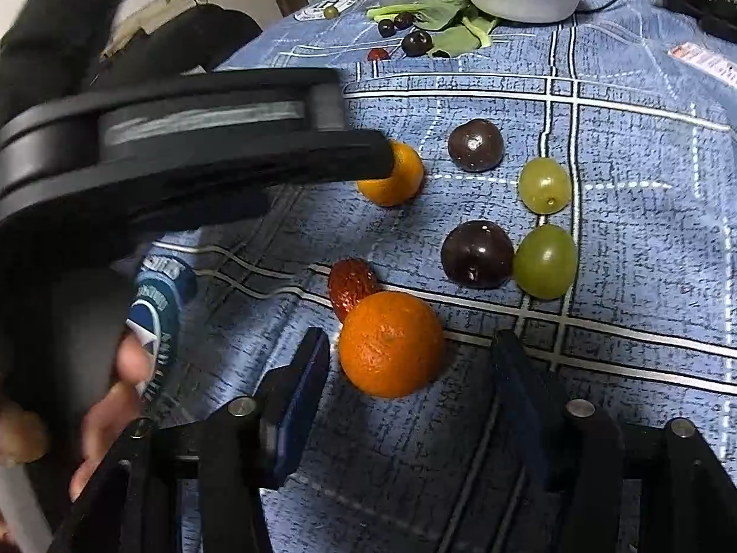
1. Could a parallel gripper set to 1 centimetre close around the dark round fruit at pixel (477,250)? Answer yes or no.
no
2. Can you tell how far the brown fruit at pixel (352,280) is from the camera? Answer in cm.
approximately 14.2 centimetres
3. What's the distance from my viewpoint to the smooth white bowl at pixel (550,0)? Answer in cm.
approximately 25.4 centimetres
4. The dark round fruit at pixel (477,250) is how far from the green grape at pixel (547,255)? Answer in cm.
approximately 2.5 centimetres
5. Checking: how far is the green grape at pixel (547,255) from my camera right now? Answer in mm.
approximately 120 millimetres
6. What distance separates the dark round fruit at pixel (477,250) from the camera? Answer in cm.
approximately 13.1 centimetres
